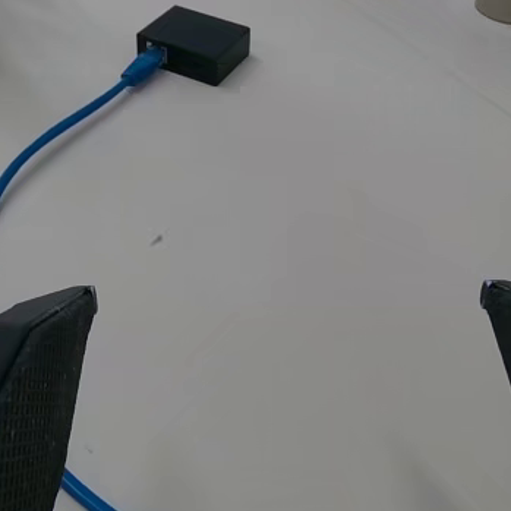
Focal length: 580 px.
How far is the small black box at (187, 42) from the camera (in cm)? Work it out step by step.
Actual size ≈ 5.9 cm
Edges: (144, 30), (242, 59)
Apparent size = √((242 - 144)² + (59 - 30)²) = 102 px
Depth = focal length × actual size / apparent size = 580 × 5.9 / 102 = 33.5 cm
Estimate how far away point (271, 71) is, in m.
0.342
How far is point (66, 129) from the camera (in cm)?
28.8
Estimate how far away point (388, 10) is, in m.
0.406
